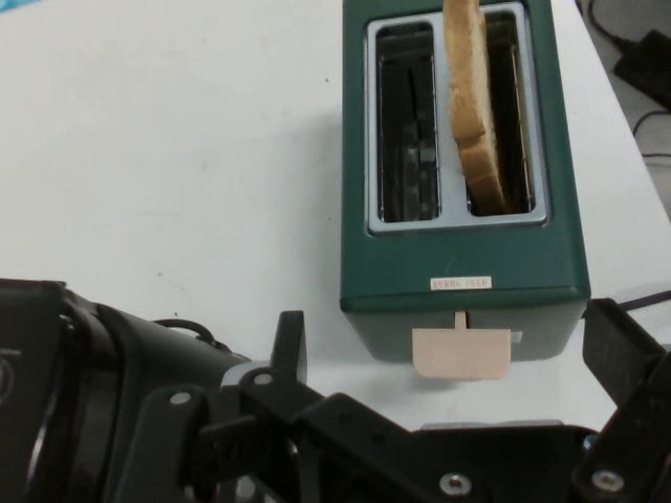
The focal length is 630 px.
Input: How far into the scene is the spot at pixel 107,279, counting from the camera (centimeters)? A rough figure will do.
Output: Looks like 55 cm.
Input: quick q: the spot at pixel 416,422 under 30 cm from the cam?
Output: No
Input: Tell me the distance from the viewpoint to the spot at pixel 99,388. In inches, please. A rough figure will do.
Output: Approximately 11 in.
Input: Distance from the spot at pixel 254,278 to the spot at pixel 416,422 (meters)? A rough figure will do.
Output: Approximately 0.17 m.
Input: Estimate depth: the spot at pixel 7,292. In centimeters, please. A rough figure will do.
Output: 29 cm, roughly.
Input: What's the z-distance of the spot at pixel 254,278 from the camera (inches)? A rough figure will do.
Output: The depth is 21 in.
